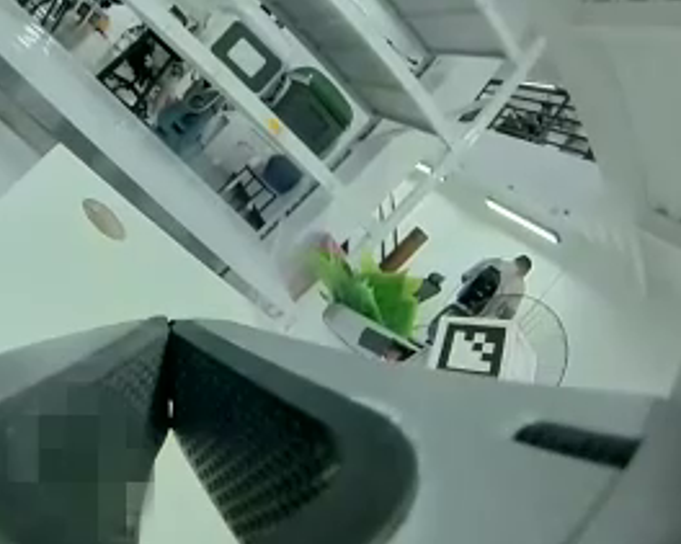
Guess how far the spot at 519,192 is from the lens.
535.2 centimeters

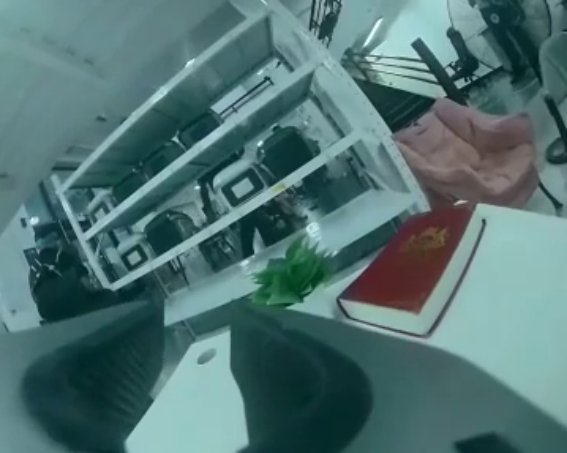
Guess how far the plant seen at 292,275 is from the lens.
40.2 centimeters

